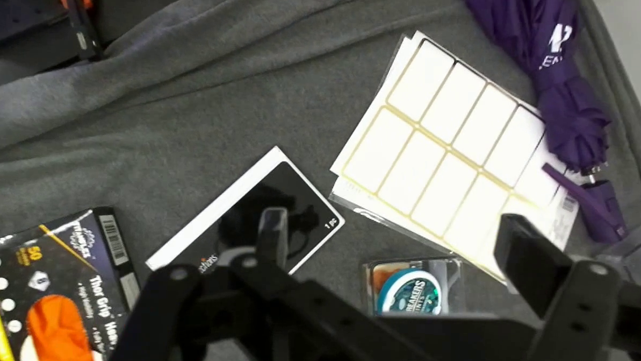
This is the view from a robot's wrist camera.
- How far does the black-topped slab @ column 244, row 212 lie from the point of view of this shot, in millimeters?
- 459 mm
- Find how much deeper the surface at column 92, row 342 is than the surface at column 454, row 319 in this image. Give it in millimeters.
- 284 mm
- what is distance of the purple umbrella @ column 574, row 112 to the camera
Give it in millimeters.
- 482 mm
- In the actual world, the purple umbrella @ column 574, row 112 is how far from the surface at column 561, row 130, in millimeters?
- 25 mm
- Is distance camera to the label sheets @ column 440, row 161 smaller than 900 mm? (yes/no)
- yes
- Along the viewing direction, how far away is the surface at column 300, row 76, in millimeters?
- 482 mm
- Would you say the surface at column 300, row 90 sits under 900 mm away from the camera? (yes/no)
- yes
